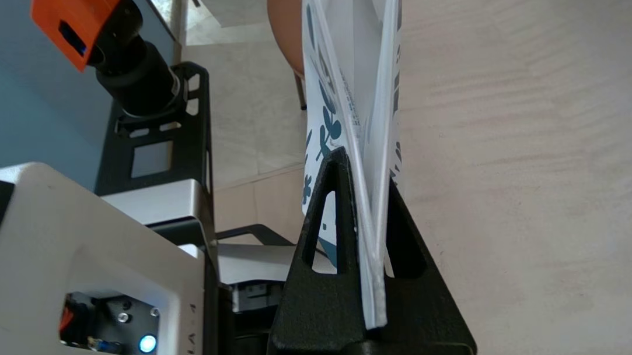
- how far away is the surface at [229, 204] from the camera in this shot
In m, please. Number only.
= 1.230
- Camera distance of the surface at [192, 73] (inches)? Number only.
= 23.2
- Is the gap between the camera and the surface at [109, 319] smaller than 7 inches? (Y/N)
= N
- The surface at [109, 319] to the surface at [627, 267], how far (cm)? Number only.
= 46.8
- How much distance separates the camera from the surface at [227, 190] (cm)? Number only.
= 125.8
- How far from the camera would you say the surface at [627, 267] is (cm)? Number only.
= 17.9
